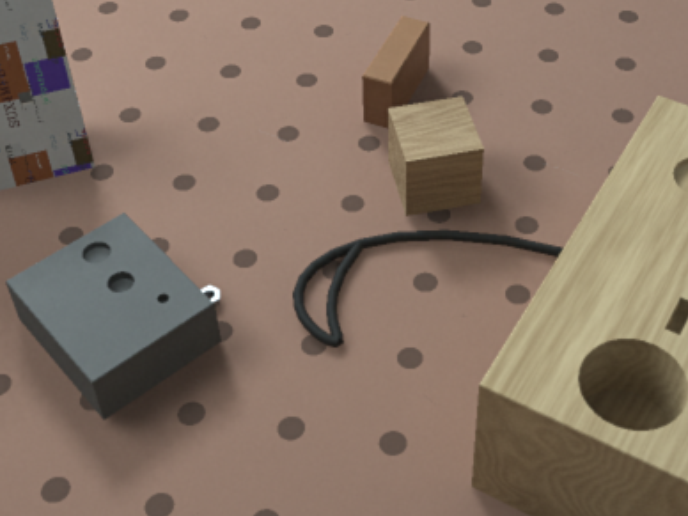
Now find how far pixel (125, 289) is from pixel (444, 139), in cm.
About 17.5 centimetres
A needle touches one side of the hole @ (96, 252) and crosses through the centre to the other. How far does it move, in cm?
About 1.4 centimetres
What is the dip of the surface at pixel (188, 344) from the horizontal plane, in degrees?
About 90°
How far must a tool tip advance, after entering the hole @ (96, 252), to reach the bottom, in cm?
About 0.4 centimetres
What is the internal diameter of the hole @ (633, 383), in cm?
About 4.3 centimetres
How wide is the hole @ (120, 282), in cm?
About 1.3 centimetres
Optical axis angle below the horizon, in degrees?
About 50°
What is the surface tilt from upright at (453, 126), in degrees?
About 90°
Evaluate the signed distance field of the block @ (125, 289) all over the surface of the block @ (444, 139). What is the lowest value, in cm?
About 11.9 centimetres
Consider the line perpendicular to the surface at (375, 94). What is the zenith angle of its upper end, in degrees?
About 90°
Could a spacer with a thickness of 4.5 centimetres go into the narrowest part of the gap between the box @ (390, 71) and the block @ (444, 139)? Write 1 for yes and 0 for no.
0
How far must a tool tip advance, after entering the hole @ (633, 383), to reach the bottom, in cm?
About 3.6 centimetres
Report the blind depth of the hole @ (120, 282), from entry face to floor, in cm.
About 0.5 centimetres
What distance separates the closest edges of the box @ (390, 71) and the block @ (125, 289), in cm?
About 15.0 centimetres
